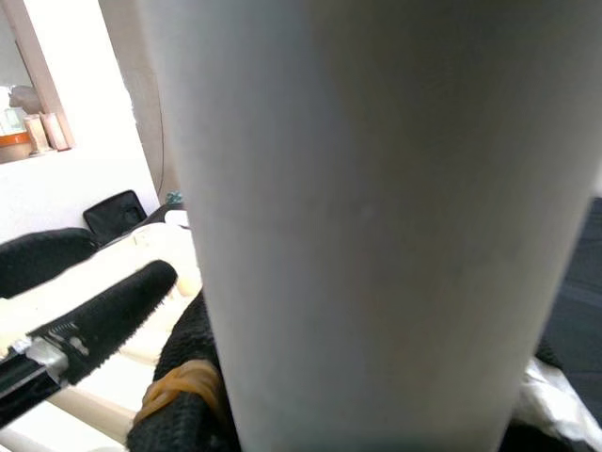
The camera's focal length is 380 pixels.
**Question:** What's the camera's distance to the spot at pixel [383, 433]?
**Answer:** approximately 6.1 cm

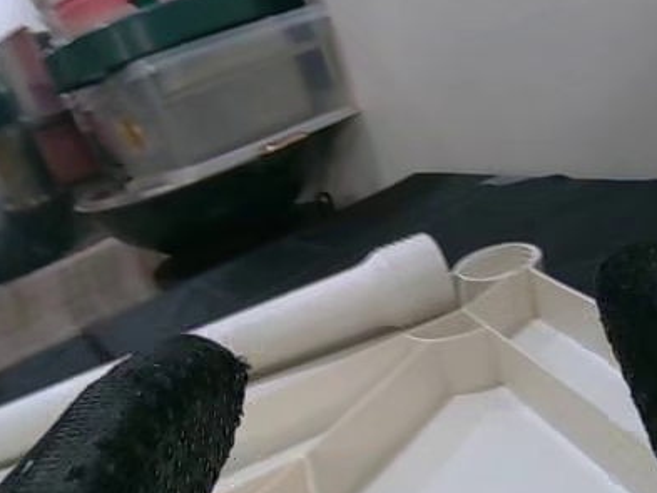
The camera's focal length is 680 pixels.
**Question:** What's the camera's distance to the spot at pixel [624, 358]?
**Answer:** approximately 8.9 cm

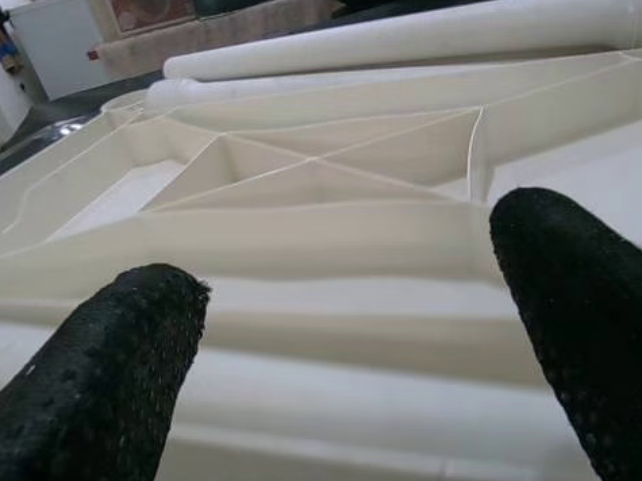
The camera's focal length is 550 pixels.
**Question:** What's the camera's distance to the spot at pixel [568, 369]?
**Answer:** approximately 7.9 cm

